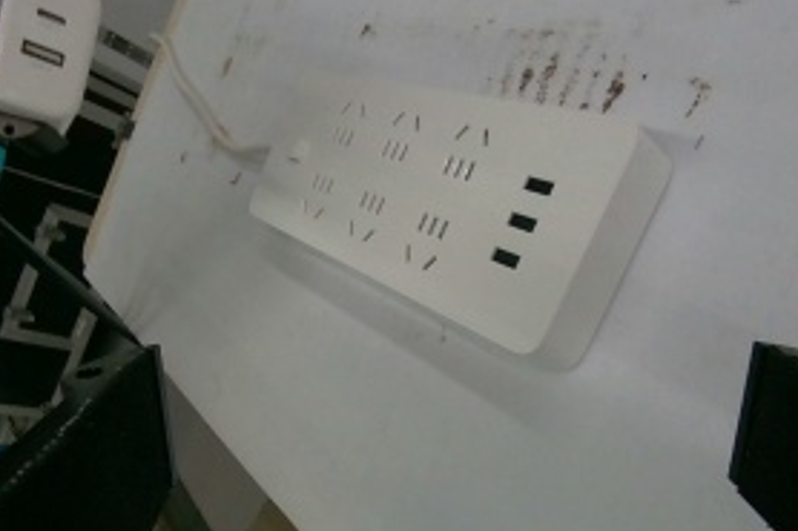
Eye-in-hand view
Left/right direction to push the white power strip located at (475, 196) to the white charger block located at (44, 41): left.
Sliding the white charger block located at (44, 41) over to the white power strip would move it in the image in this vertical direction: down.
